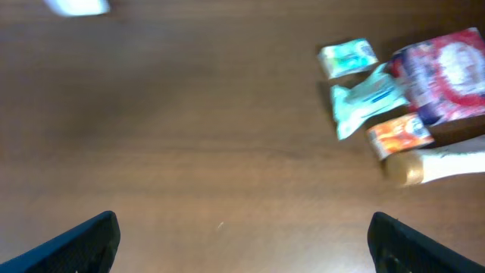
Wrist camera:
Measured left/right from the fingertips, the small teal-and-white pack located at <349, 58> sits 179 mm to the right.
The side-to-side move that centers the gripper on the tube located at <417, 167> is 241 mm to the right.
In the camera picture, the vertical way to aim at the small teal-and-white pack located at <349, 58> is up.
The approach depth from the fingertips to the small teal-and-white pack located at <349, 58> is about 353 mm.
Along the camera's viewing axis, the tube located at <417, 167> is 334 mm out.
